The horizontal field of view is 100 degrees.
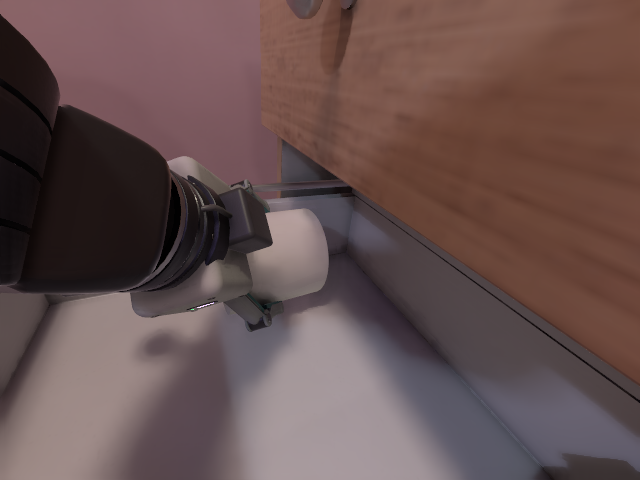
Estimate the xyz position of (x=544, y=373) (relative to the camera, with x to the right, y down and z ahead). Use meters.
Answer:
(0.155, 0.092, 0.187)

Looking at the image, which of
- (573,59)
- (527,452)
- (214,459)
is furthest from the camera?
(527,452)

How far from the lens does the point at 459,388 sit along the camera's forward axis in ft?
0.801

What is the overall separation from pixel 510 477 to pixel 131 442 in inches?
10.42

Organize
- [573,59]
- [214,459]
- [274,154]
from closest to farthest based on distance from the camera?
[573,59]
[214,459]
[274,154]

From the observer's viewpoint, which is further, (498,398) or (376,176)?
(498,398)

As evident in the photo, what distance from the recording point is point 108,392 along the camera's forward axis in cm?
21.3

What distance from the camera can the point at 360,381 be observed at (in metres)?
0.241

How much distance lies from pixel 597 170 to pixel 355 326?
0.852ft

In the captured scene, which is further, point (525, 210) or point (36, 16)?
point (36, 16)

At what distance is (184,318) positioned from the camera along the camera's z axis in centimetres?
28.3

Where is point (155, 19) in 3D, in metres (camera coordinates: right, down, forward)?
(-0.319, -0.428, 0.527)

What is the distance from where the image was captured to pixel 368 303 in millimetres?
328

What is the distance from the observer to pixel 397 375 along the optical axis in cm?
24.9

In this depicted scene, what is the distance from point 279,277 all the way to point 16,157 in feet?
0.656

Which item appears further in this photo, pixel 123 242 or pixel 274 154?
pixel 274 154

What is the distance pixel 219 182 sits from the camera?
18.1cm

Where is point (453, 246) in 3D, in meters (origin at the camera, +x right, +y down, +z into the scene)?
(0.049, 0.002, 0.099)

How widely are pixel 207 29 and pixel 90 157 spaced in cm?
65.5

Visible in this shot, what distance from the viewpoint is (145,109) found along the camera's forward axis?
586 mm

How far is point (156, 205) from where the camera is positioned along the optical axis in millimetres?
105

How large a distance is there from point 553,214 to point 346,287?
0.950 feet
